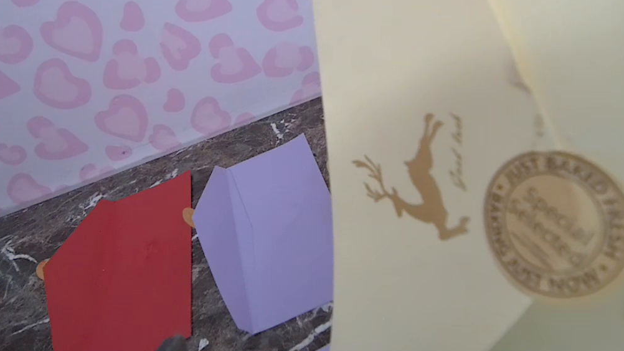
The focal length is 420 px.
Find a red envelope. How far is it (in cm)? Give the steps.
Pixel: (119, 272)
Edge pixels: (45, 276), (191, 274)
Size in pixels = sqrt((191 - 45)^2 + (276 - 274)^2) = 146 px
True size ≈ 16.0 cm
Distance from the camera = focal length * true size / size in pixels = 420 * 16.0 / 146 = 46.0 cm
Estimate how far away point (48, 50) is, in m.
0.542
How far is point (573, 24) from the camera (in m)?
0.070
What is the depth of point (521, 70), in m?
0.074
